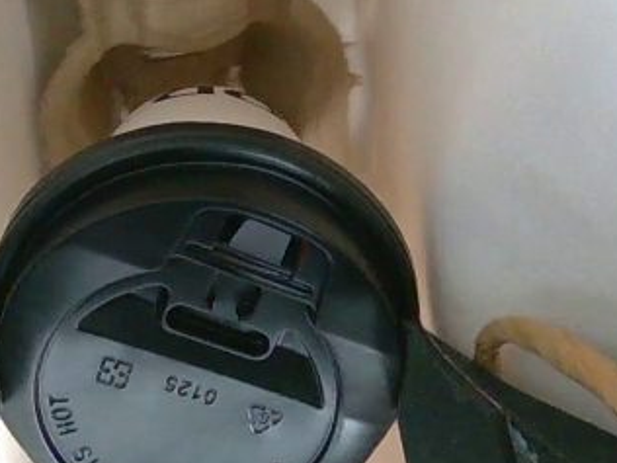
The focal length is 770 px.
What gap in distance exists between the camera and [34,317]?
12.8 centimetres

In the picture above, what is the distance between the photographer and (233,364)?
0.137m

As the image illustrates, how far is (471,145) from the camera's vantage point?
5.58 inches

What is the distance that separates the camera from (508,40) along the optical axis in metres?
0.132

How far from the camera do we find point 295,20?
0.748ft

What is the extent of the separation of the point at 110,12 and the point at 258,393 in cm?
13.4

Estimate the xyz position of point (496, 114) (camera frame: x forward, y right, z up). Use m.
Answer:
(0.135, 0.031, 0.020)

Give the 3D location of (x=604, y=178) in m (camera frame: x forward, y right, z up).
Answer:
(0.119, 0.043, 0.008)

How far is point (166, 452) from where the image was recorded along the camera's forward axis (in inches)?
5.54

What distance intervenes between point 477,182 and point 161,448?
0.075 metres

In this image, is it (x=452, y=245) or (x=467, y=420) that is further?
(x=452, y=245)

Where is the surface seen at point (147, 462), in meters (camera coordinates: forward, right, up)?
(0.141, -0.030, -0.043)

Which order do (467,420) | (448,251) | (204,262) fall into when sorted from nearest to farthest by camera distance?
(467,420), (204,262), (448,251)

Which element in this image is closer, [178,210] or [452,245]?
[178,210]

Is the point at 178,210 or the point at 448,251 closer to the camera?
the point at 178,210

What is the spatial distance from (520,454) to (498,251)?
0.162ft

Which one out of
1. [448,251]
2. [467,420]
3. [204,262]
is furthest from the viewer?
[448,251]

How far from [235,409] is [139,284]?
30 mm

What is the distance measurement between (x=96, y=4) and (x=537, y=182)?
0.481 ft

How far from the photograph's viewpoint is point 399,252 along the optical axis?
0.143 meters

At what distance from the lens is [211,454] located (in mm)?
142

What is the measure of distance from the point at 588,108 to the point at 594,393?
4.2cm

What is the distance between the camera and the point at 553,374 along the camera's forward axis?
0.122 metres
